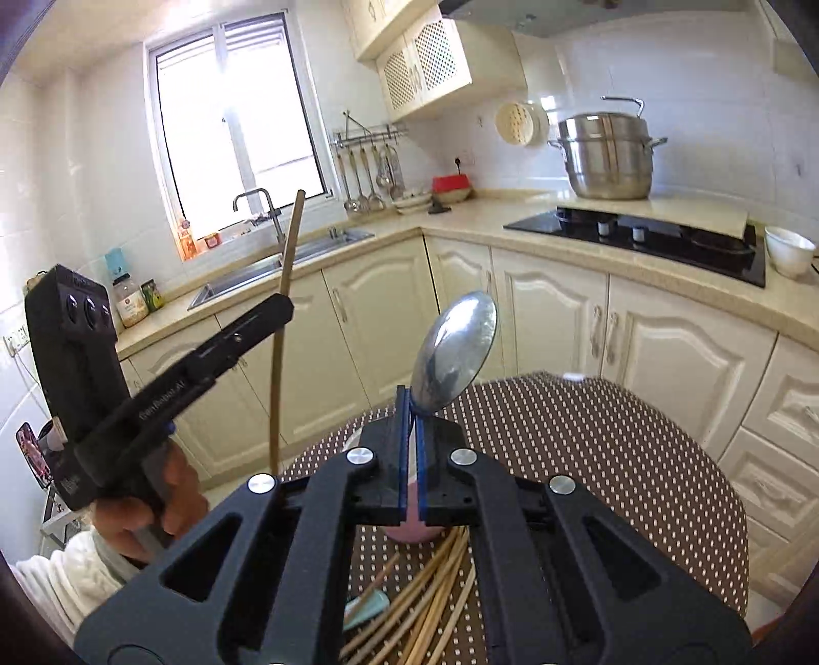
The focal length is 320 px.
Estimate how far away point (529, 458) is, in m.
0.312
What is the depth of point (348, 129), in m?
1.419
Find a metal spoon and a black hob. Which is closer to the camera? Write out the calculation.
Metal spoon: pixel (455, 348), depth ~ 10.3 cm
Black hob: pixel (639, 240), depth ~ 55.1 cm
Depths: 10.3 < 55.1
Closer to the camera: metal spoon
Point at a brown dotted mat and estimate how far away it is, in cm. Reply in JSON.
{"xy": [589, 461], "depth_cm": 27.9}
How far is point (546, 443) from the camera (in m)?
0.321
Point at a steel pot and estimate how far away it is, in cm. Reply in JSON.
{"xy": [605, 152], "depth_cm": 61.2}
